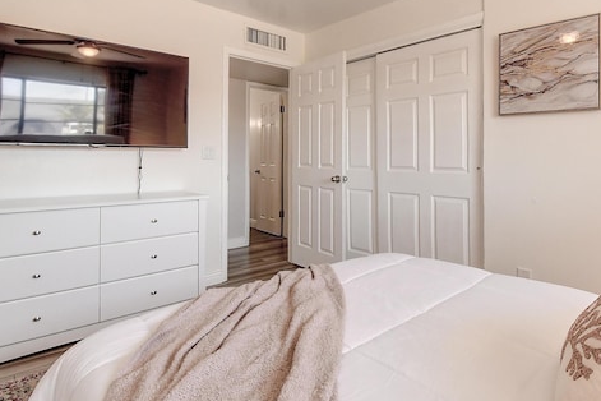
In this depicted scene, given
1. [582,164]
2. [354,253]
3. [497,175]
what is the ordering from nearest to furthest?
1. [582,164]
2. [497,175]
3. [354,253]

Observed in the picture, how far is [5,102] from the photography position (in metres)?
2.29

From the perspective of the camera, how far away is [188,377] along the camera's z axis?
83 centimetres

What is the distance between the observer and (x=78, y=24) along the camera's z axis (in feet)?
8.57

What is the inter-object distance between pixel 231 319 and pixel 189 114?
96.1 inches

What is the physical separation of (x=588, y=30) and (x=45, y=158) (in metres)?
3.61

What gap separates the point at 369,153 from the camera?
3.35 m

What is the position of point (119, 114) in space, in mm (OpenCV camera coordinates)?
(-1334, -649, 2675)

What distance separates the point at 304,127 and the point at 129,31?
5.72 ft

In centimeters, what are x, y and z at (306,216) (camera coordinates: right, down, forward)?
(8, 15, 374)

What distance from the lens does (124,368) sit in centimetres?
94

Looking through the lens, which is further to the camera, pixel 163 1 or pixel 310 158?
pixel 310 158

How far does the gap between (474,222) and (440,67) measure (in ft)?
4.10

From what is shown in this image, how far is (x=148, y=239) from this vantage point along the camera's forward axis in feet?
8.38

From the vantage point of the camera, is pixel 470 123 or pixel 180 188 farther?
pixel 180 188

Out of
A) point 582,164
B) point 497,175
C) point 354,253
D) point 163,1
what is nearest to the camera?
point 582,164

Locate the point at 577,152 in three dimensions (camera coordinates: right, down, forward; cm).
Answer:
(171, -30, 207)

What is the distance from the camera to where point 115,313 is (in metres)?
2.47

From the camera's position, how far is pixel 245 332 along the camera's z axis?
105cm

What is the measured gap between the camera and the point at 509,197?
7.84ft

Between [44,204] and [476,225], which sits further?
[476,225]

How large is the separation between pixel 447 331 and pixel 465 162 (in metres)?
1.91

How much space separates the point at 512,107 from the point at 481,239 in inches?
38.2
